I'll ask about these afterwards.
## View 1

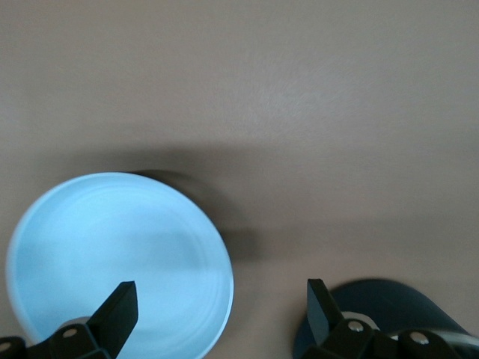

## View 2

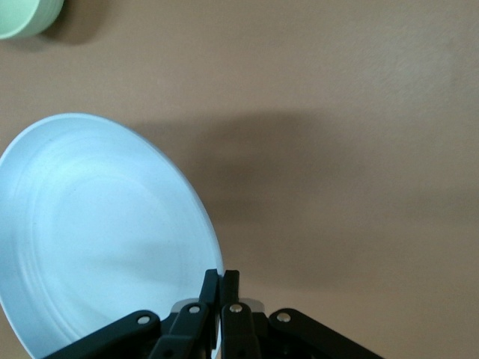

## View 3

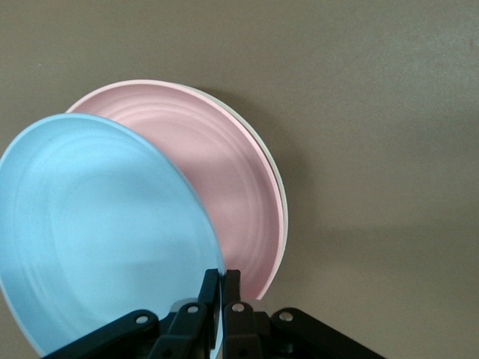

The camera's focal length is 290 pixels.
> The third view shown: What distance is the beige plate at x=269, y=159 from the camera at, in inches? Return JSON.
{"value_in": 8.3}
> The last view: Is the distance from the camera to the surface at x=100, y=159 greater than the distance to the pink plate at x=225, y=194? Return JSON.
{"value": false}
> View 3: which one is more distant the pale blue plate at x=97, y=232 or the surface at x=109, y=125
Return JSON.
{"value": "pale blue plate at x=97, y=232"}
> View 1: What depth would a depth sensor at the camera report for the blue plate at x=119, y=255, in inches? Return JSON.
{"value_in": 10.5}
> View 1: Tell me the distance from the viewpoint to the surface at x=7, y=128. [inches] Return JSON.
{"value_in": 9.9}
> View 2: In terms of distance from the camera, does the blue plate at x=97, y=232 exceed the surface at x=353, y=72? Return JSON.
{"value": false}
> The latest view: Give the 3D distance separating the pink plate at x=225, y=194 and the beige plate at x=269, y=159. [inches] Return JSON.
{"value_in": 1.8}
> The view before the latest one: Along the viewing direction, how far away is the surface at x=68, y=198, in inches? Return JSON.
{"value_in": 8.1}
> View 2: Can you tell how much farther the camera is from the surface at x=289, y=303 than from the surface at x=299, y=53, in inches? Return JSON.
{"value_in": 2.3}
